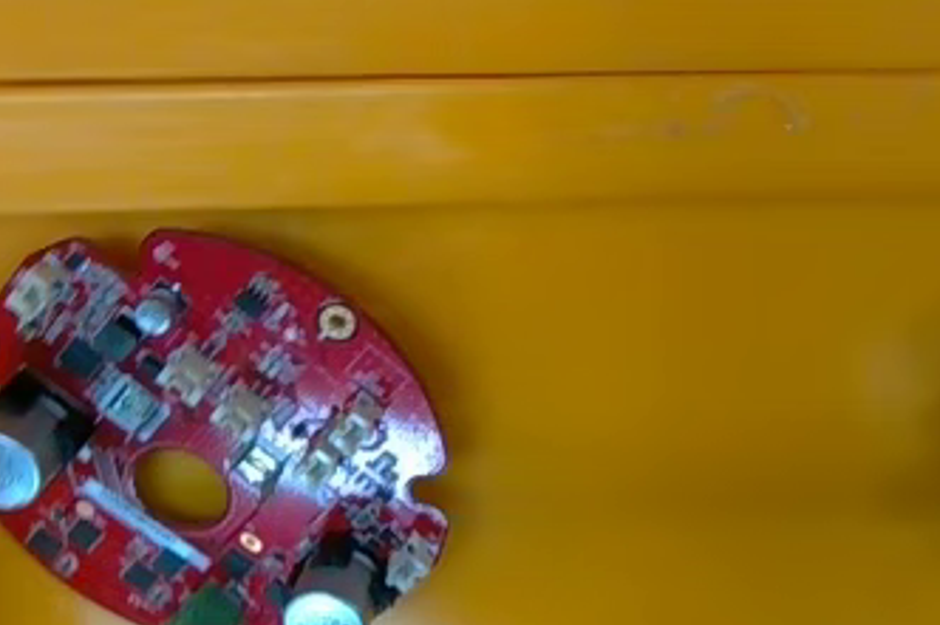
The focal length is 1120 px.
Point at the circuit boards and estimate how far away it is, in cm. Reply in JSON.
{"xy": [210, 445], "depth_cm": 20.8}
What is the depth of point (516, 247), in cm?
20.7
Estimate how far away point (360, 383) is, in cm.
20.3
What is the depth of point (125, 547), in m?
0.220
